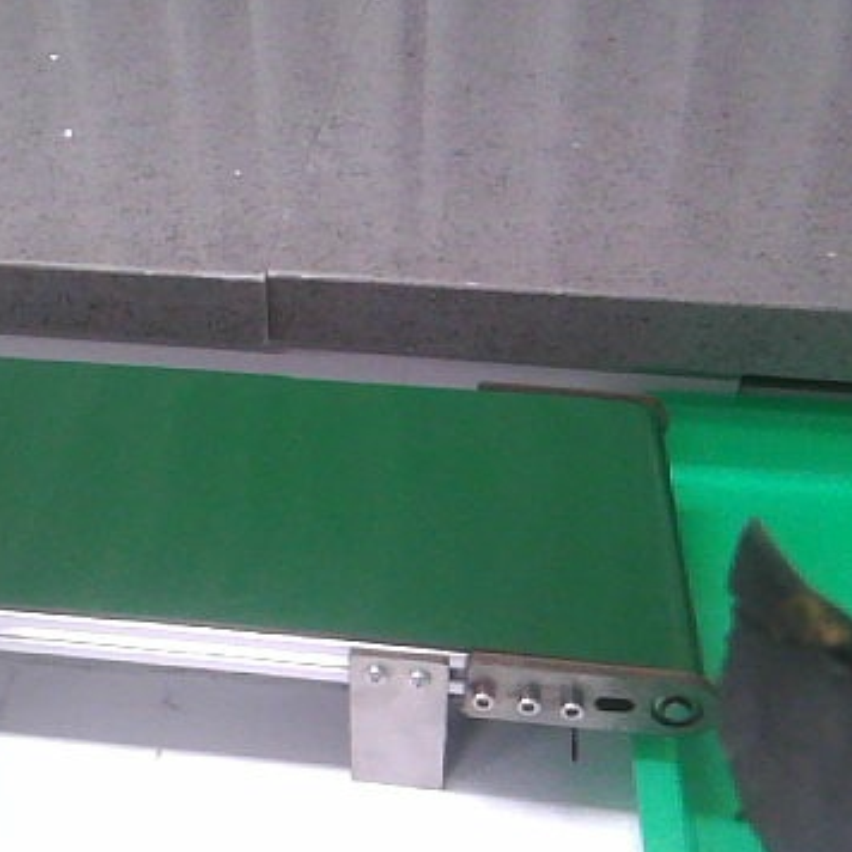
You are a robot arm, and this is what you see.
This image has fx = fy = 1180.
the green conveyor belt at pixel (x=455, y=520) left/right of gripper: right
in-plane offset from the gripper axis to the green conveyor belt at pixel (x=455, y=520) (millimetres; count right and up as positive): 49, -145
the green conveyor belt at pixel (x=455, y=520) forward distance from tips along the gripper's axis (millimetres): 297
